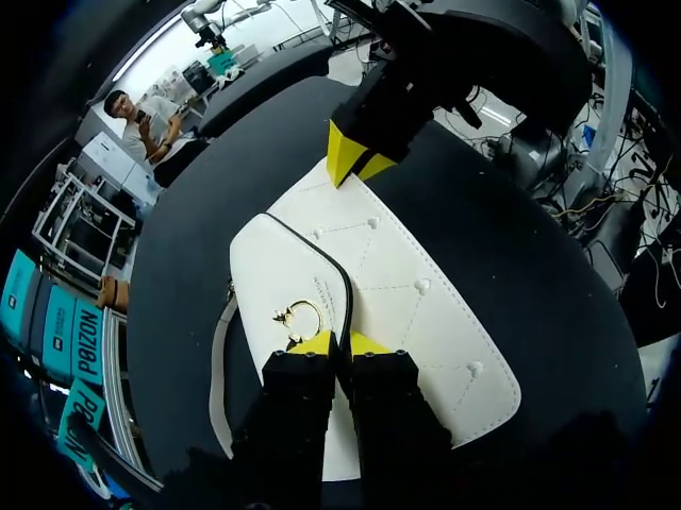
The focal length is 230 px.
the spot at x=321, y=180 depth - 6.2 inches
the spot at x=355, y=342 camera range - 3.9 inches
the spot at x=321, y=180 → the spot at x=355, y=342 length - 4.5 inches
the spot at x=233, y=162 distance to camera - 14.3 inches
